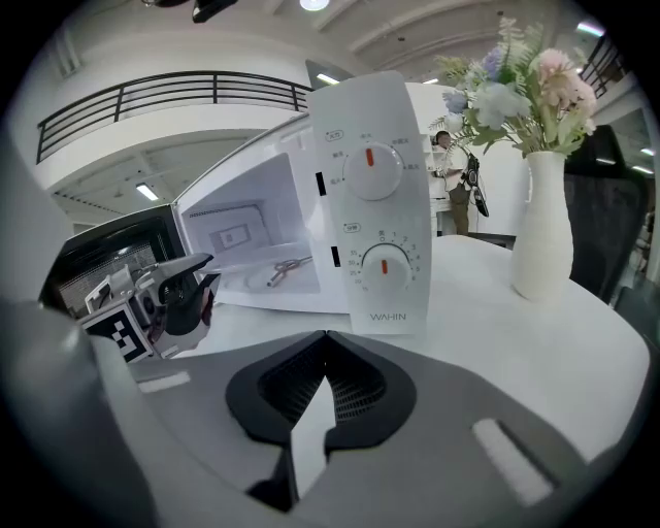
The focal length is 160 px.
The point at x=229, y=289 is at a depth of 0.274 meters.
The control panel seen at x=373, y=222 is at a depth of 0.107 meters.
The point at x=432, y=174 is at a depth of 2.082 meters.
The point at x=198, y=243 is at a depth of 0.269 meters.
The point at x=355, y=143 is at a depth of 0.089 meters.
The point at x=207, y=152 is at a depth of 1.764 meters.
